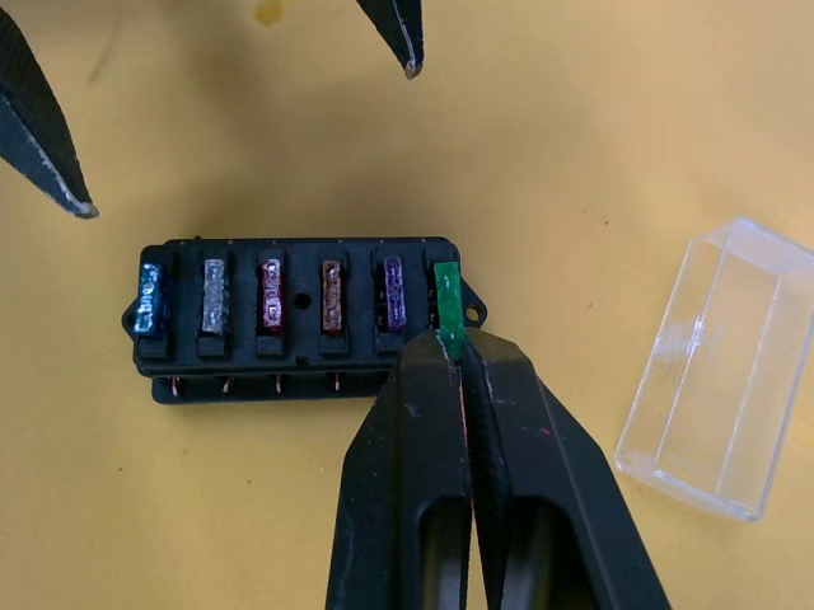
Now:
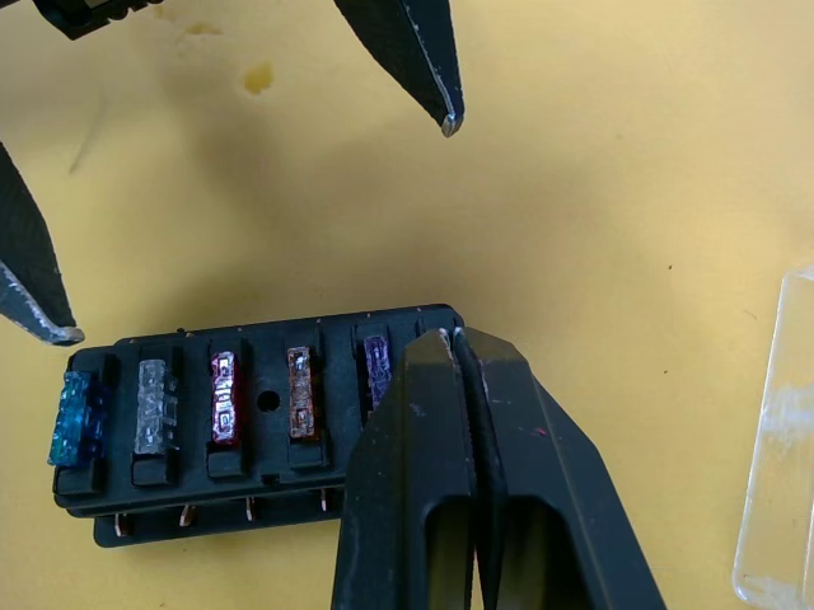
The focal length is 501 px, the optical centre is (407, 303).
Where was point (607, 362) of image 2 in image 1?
[547, 293]
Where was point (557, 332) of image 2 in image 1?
[511, 266]
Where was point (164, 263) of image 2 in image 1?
[182, 176]
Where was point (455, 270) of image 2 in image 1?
[434, 207]
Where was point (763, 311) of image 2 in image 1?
[671, 265]
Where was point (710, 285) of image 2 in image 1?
[635, 240]
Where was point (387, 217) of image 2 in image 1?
[380, 156]
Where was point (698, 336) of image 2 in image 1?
[619, 279]
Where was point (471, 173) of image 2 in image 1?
[454, 125]
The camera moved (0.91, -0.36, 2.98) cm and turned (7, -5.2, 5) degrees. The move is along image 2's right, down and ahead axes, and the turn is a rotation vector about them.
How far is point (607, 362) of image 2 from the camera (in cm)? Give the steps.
Match in image 1: (547, 293)
Lens distortion: small
With the camera's turn undone = (547, 293) rotated by (-7, 5.2, -5) degrees = (599, 340)
Shift in y = 340 - 362 = -22 px
Pixels from centre = 340 - 303 = 37 px
Depth = (focal length * move down - pixels from centre * move ahead) / shift = (501 * (-0.36) - 37 * 2.98) / (-22) = (-180.36 - 110.26) / (-22) = -290.62 / (-22) = 13.2 cm
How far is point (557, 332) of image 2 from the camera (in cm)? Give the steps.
Match in image 1: (511, 266)
Lens distortion: small
With the camera's turn undone = (511, 266) rotated by (-7, 5.2, -5) degrees = (558, 316)
Shift in y = 316 - 332 = -16 px
Pixels from centre = 316 - 303 = 13 px
Depth = (focal length * move down - pixels from centre * move ahead) / shift = (501 * (-0.36) - 13 * 2.98) / (-16) = (-180.36 - 38.74) / (-16) = -219.1 / (-16) = 13.7 cm
